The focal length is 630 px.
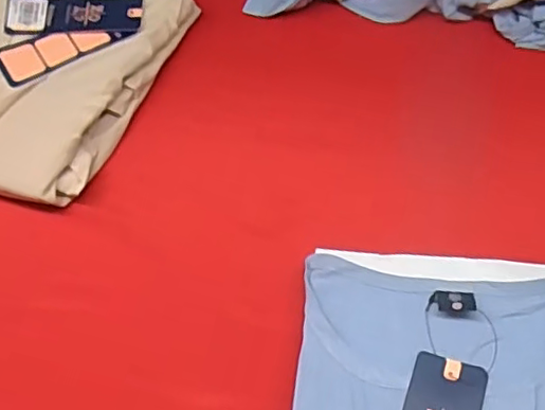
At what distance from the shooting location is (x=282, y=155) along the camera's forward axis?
0.558m

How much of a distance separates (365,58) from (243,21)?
127 millimetres

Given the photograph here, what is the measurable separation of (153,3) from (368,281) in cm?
35.4

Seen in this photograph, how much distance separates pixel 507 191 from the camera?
518mm

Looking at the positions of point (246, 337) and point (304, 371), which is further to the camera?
point (246, 337)

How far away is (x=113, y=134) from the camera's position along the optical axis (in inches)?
22.33

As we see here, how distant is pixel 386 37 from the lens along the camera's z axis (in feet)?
2.000

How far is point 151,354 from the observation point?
49.2 centimetres

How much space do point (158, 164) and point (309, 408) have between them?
263mm

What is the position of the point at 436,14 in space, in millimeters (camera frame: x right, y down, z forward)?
(162, -185, 603)

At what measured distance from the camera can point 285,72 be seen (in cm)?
60.5

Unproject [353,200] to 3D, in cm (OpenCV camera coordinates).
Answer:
(7.2, -0.3, 53.2)

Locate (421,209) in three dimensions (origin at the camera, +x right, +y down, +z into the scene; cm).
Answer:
(12.9, 0.4, 52.4)

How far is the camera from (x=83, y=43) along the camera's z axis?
0.597 metres

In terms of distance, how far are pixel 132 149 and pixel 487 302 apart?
32.7 cm

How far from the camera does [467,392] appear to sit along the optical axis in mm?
379

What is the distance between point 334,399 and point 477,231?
20.4 centimetres

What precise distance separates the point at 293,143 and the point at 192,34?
15.6 cm

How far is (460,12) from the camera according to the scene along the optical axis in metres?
0.587
